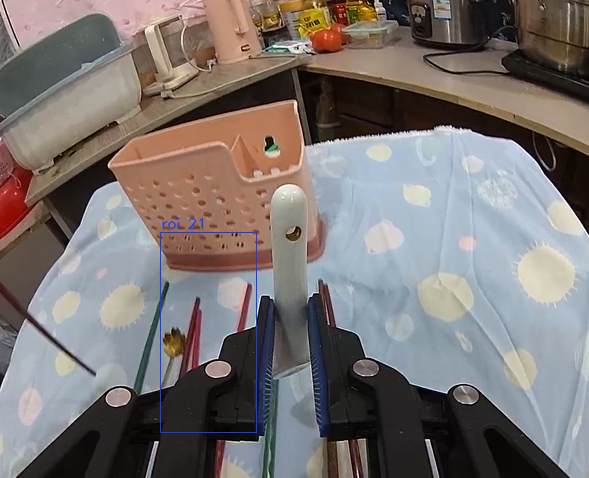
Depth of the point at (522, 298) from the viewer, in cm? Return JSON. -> {"result_cm": 23.4}
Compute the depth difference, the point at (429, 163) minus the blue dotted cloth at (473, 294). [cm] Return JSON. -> {"result_cm": 13.4}
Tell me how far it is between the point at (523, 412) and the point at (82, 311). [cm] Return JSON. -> {"result_cm": 47.1}
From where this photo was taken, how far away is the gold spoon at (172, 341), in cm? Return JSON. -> {"result_cm": 28.3}
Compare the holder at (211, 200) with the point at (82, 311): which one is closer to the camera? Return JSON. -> {"result": "holder at (211, 200)"}
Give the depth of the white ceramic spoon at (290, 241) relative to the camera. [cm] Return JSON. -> {"result_cm": 10.5}
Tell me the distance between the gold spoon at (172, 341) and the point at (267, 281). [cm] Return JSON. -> {"result_cm": 11.2}
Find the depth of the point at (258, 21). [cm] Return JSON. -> {"result_cm": 99.1}
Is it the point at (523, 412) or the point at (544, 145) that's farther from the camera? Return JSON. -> {"result": "point at (544, 145)"}
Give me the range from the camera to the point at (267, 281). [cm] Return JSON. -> {"result_cm": 32.3}
